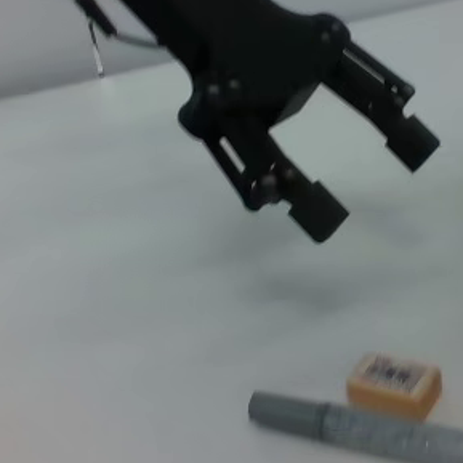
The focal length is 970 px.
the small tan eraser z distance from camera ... 15 inches
